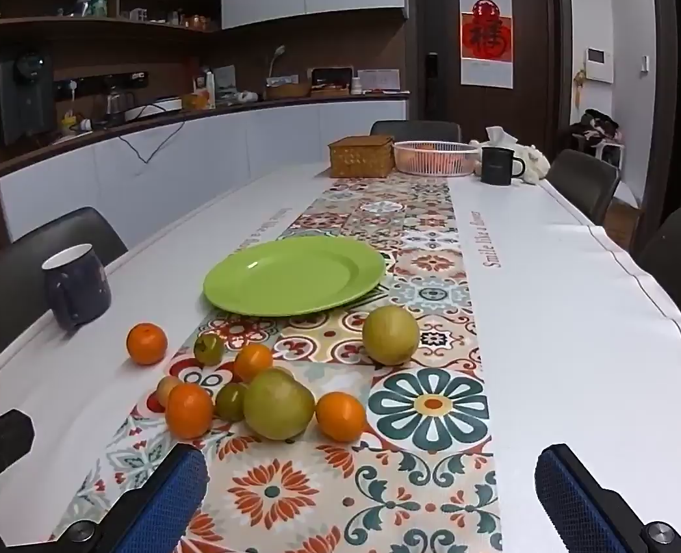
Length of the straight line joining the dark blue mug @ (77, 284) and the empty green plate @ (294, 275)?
Straight line: 11.1 inches.

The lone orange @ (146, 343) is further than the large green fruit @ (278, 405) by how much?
The lone orange @ (146, 343) is 3.8 inches farther back.

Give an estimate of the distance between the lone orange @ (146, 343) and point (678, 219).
Estimated: 28.7 inches.

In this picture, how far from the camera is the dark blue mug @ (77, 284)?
It's roughly 16.6 inches from the lens.

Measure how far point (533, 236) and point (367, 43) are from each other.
I get 77.4 inches.

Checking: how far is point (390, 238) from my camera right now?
Around 24.4 inches.

